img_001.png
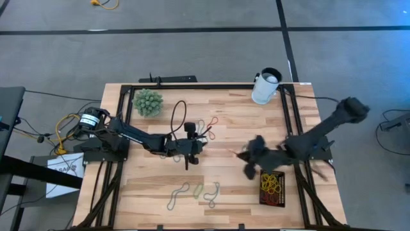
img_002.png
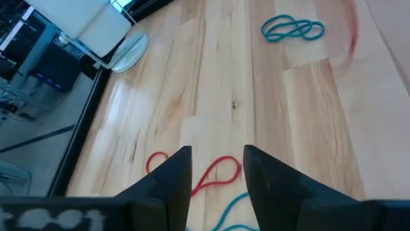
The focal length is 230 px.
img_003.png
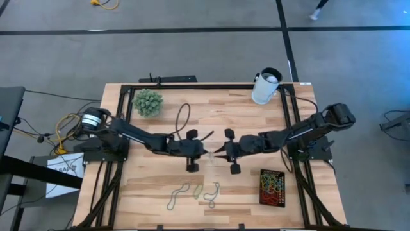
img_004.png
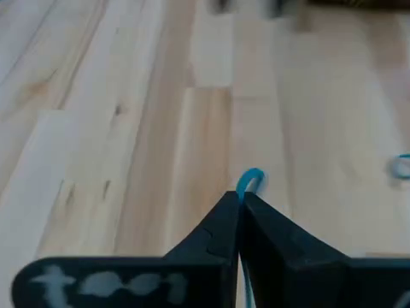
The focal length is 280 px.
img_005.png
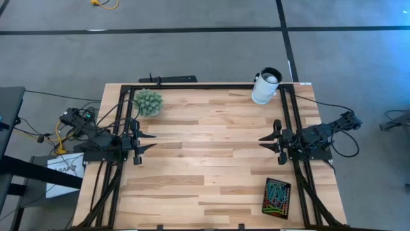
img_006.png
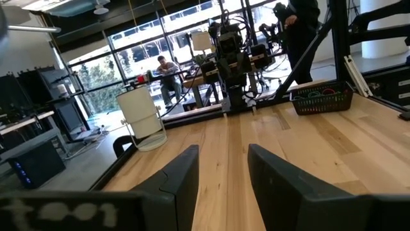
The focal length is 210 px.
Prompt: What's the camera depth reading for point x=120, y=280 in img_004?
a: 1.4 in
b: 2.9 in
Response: a

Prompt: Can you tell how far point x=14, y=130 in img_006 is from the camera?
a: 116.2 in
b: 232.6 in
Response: a

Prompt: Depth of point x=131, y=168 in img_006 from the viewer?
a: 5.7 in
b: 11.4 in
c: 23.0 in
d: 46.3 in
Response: c

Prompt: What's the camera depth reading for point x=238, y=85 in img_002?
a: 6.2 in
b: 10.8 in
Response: b

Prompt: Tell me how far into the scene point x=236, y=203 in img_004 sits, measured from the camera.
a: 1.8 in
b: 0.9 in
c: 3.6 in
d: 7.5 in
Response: c

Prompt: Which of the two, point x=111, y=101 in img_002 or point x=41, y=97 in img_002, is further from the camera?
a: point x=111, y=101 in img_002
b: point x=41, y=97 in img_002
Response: b

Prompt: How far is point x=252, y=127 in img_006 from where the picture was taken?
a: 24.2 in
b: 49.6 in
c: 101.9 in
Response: a

